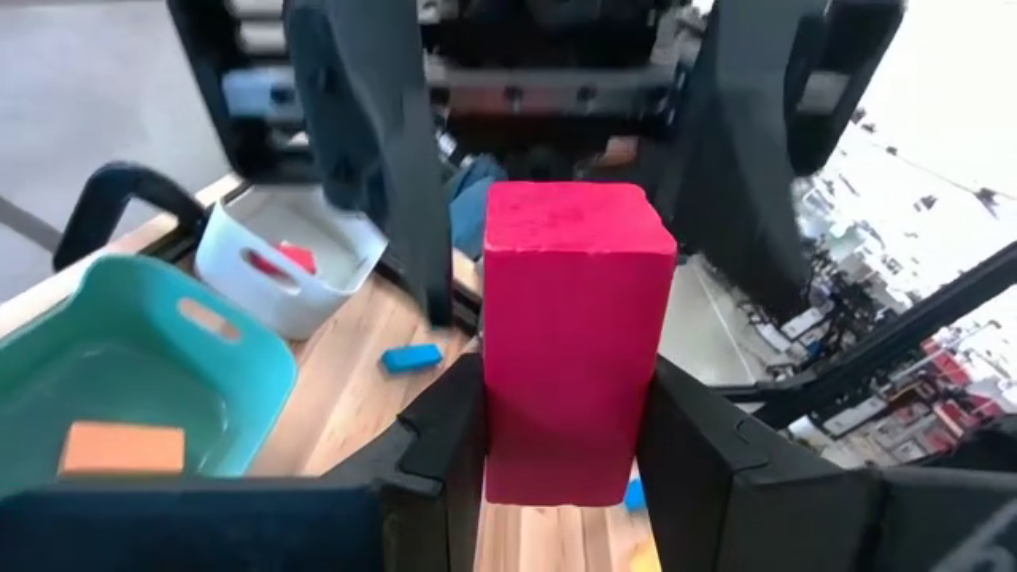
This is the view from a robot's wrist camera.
| approx. length of the red block @ column 568, row 343 | 0.065 m. |
| true width of the red block @ column 568, row 343 | 0.029 m. |
